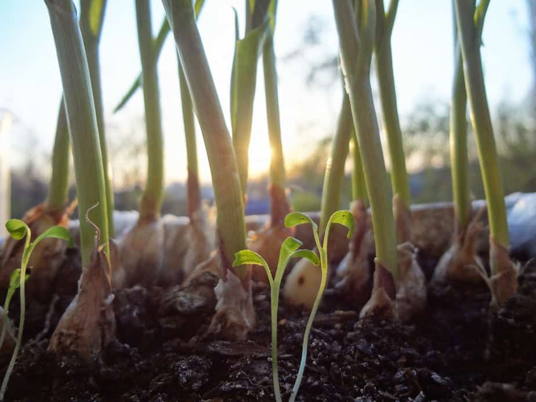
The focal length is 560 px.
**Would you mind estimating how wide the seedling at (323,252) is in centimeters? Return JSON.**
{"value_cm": 1.4}

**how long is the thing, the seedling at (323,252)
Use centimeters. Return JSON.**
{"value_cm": 4.3}

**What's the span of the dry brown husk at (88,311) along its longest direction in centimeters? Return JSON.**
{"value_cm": 2.9}

